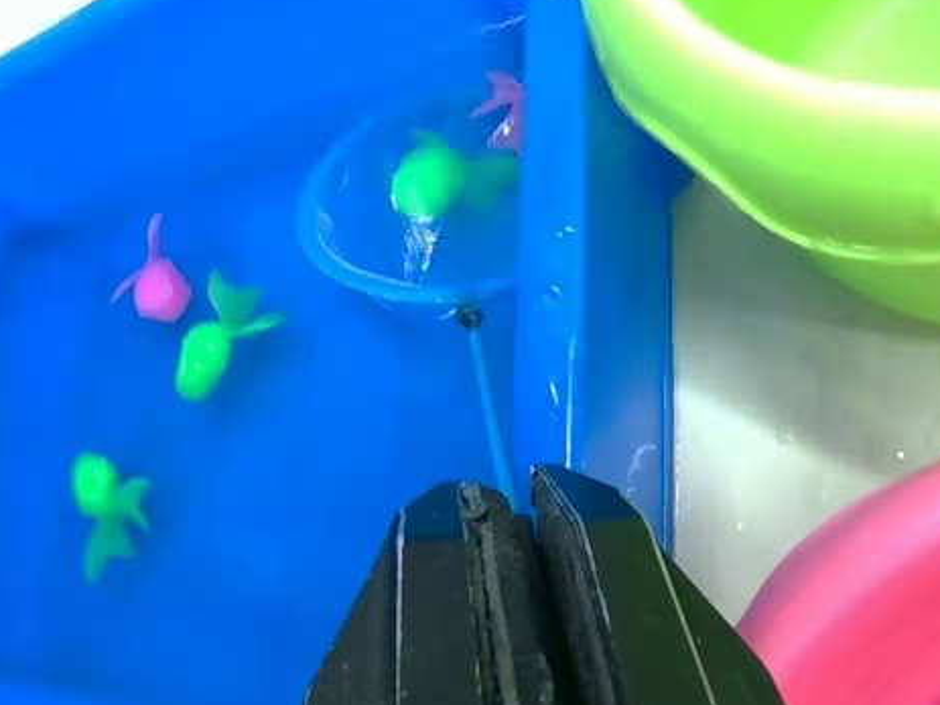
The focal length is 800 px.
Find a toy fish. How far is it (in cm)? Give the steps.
Position in the image: (208, 344)
Endpoints: (179, 363), (256, 288)
Size in pixels = √((256 − 179)² + (363 − 288)²) = 107 px
Physical size ≈ 3.1 cm
Depth = focal length × physical size ÷ size in pixels = 800 × 3.1 ÷ 107 = 23.2 cm
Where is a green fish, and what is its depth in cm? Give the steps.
Position in the image: (437, 177)
Endpoints: (396, 170), (501, 196)
Size in pixels = √((501 − 396)² + (196 − 170)²) = 108 px
Physical size ≈ 2.7 cm
Depth = focal length × physical size ÷ size in pixels = 800 × 2.7 ÷ 108 = 20.0 cm
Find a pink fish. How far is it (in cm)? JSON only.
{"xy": [161, 293], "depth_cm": 23.6}
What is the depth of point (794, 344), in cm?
16.2
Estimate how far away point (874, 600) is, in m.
0.107
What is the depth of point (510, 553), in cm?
7.4
